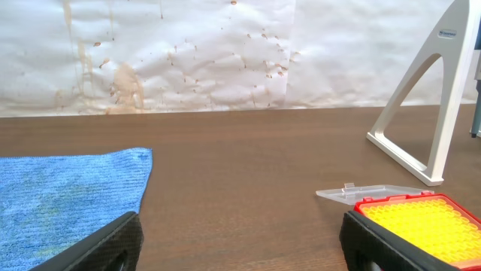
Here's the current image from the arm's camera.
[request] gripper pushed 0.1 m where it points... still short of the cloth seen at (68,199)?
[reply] Yes
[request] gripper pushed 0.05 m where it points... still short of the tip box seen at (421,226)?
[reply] Yes
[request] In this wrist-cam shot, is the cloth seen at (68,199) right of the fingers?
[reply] No
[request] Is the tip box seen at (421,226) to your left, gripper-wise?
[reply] No
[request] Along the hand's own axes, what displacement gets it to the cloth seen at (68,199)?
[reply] 0.240 m left, 0.151 m down and 0.172 m forward
